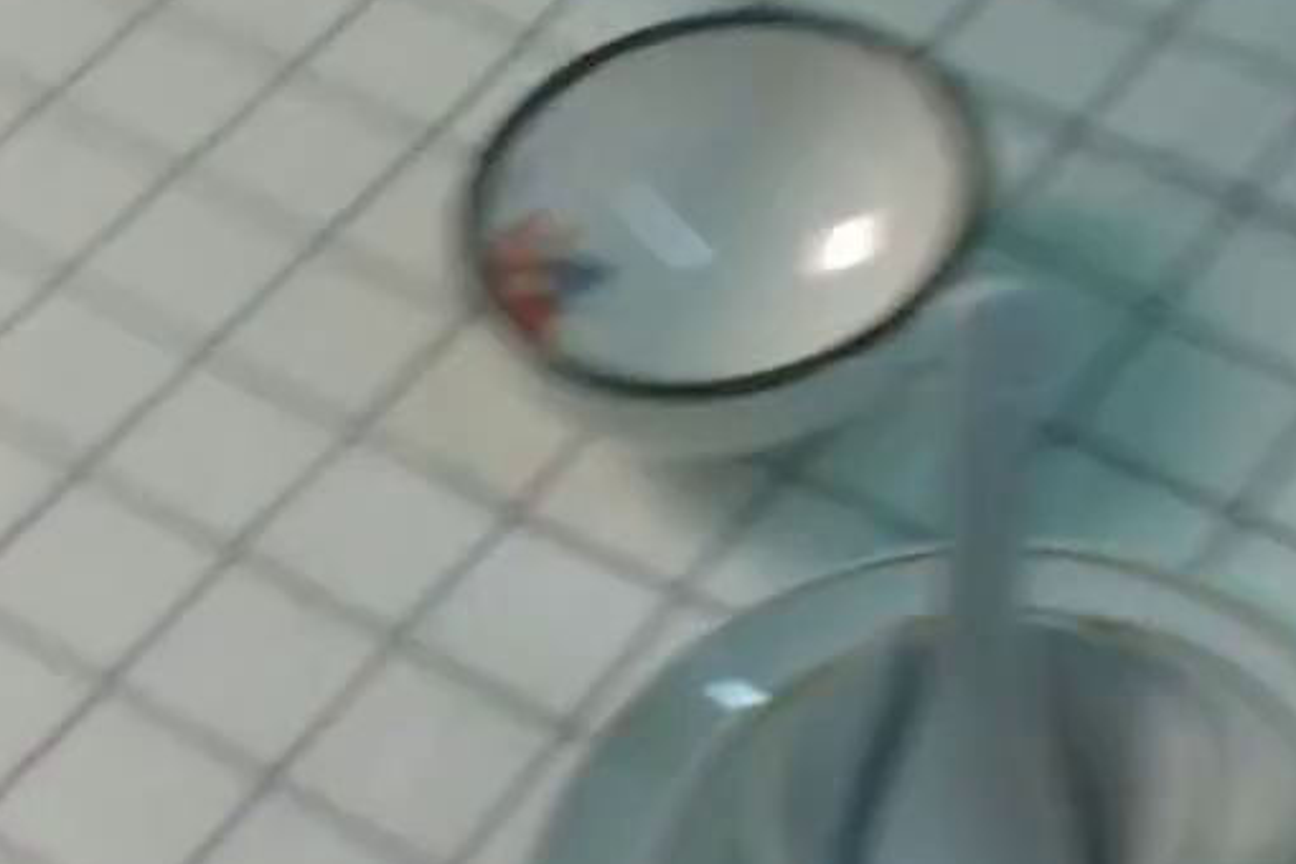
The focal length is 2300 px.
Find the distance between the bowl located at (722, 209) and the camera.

52.9 cm.

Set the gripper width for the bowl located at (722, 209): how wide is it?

Looks like 11.6 cm.

